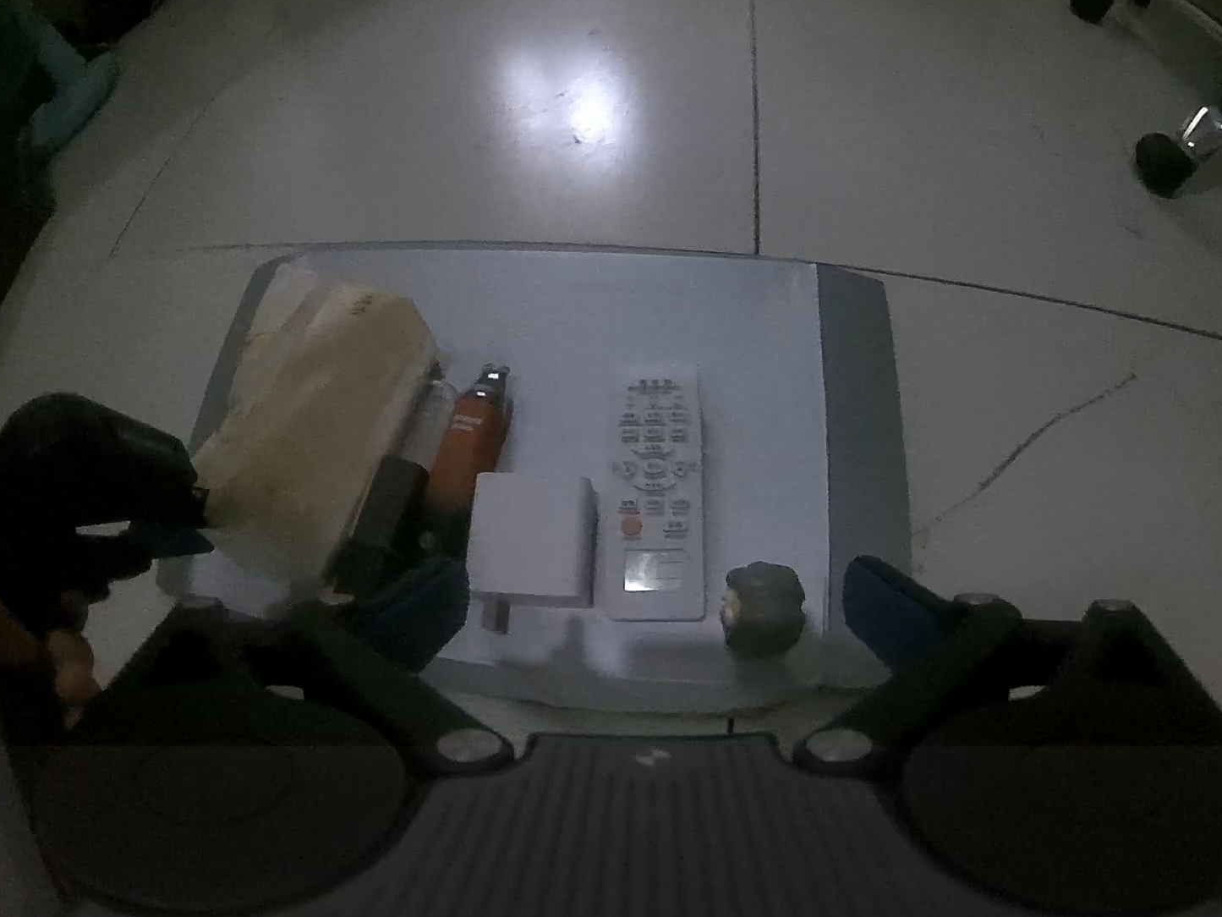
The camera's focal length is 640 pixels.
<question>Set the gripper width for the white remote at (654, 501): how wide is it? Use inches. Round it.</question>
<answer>2 inches.</answer>
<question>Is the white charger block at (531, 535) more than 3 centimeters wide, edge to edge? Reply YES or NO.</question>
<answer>YES.</answer>
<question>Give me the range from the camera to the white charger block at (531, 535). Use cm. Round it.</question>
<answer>29 centimeters.</answer>
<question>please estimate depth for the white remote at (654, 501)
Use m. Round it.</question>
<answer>0.31 meters.</answer>
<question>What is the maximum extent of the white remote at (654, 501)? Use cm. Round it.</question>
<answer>13 centimeters.</answer>
